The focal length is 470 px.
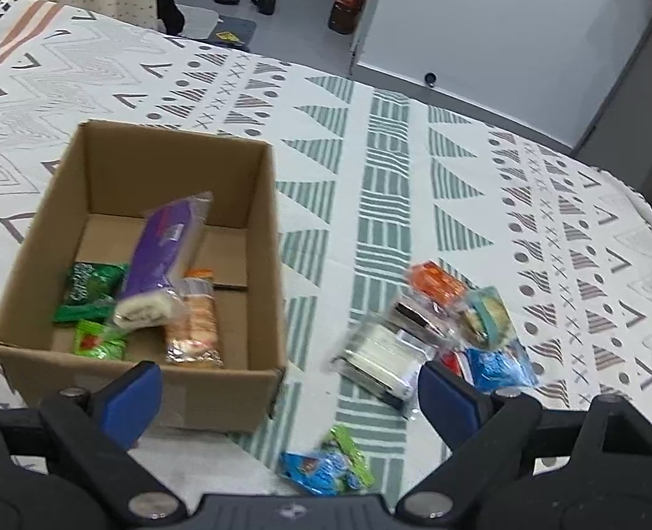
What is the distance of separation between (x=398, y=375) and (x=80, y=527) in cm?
29.6

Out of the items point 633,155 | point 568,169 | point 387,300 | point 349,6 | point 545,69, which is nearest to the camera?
point 387,300

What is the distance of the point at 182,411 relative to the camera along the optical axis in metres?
0.243

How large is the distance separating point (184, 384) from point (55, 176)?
0.168 meters

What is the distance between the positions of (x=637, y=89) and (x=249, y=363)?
160.3 centimetres

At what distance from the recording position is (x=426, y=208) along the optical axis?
0.505m

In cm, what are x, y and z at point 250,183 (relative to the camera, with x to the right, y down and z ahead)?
(-6.1, -6.6, 37.2)

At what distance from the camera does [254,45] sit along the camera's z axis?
1.605 metres

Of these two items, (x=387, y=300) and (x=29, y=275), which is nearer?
(x=29, y=275)

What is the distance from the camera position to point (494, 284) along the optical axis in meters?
0.457

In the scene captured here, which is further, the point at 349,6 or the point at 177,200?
the point at 349,6

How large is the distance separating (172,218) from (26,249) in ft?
0.413

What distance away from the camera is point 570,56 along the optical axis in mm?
1363

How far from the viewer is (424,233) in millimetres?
480

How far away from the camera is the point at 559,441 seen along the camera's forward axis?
9.1cm

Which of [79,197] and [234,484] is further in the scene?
[79,197]

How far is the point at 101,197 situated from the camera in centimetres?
36.1

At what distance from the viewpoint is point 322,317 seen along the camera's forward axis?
14.92 inches

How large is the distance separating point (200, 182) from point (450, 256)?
25.7 cm

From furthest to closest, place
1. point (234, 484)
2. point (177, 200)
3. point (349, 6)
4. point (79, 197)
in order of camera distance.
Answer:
point (349, 6) > point (177, 200) > point (79, 197) > point (234, 484)

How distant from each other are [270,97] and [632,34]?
144.9cm

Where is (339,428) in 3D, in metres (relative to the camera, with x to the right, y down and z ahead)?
(0.010, 0.114, 0.315)

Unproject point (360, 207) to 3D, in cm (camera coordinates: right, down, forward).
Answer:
(3.6, -6.0, 48.8)
